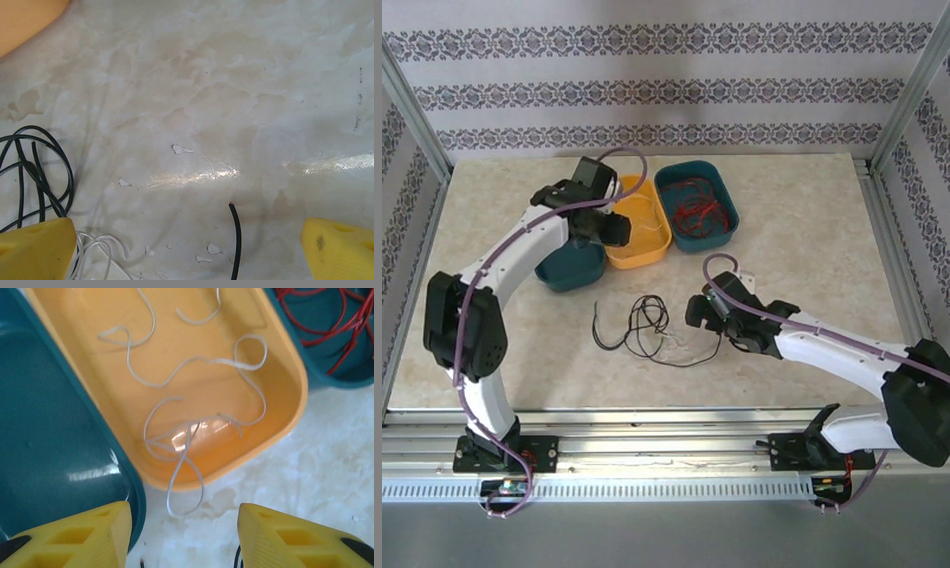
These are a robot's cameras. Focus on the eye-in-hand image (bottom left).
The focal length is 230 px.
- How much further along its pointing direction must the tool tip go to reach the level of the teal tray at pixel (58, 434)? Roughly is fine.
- 13 centimetres in the pointing direction.
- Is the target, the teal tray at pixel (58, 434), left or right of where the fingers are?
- Left, judging by the image.
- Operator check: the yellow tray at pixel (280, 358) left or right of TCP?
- That's right.
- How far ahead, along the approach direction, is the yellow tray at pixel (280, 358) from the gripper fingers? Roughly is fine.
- I'd say 14 centimetres.
